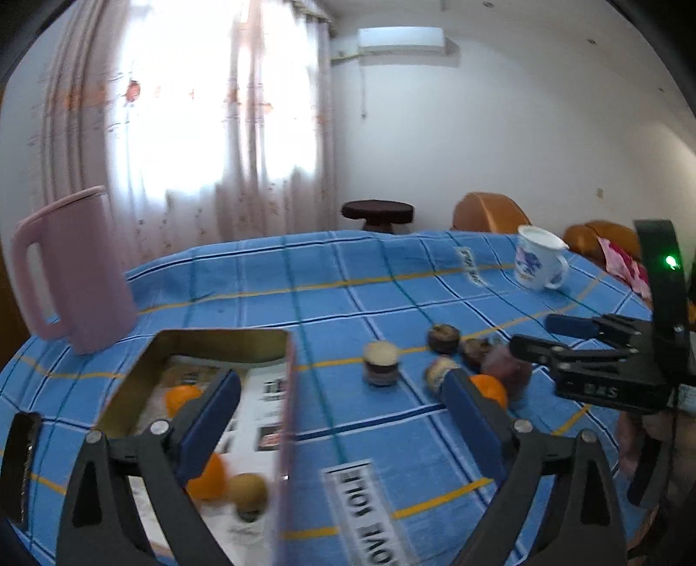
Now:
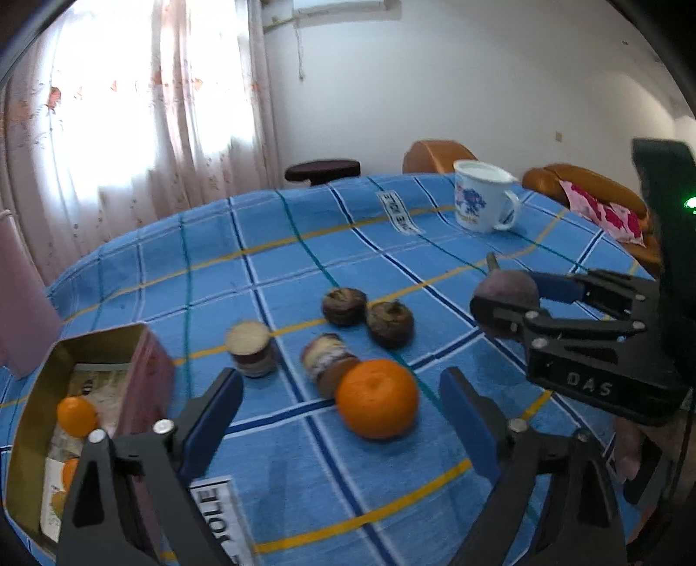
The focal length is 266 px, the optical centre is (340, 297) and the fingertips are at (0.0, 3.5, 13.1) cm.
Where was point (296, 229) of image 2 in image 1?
[390, 270]
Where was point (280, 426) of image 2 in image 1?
[408, 422]
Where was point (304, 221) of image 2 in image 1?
[397, 264]
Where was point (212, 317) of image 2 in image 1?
[328, 334]
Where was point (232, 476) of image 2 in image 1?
[372, 459]
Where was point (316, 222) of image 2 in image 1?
[406, 266]
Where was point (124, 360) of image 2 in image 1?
[238, 360]
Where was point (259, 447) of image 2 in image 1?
[394, 437]
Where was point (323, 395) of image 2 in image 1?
[438, 400]
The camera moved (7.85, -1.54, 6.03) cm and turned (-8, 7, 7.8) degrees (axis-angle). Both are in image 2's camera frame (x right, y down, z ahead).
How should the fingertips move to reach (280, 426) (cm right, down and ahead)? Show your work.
Match in image 1: (408, 422)
Lens distortion: too large to triangulate
Depth by eye ≈ 14.9 cm
Right of the camera ≈ -3.7 cm
Down from the camera ≈ 8.0 cm
From the fingertips = (right, down, depth) − fingertips = (-3.7, 8.0, 14.9) − (0.0, 3.5, 13.1) = (-3.7, 4.5, 1.8) cm
Would closing now pinch that exact spot? no
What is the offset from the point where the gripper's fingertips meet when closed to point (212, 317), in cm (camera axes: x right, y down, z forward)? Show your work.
Match in image 1: (328, 334)
Lens distortion: too large to triangulate
Depth by eye ≈ 23.8 cm
Right of the camera ≈ -12.4 cm
Down from the camera ≈ 1.9 cm
From the fingertips = (right, down, depth) − fingertips = (-12.4, 1.9, 23.8) − (0.0, 3.5, 13.1) = (-12.4, -1.6, 10.7) cm
Would closing now pinch that exact spot? no
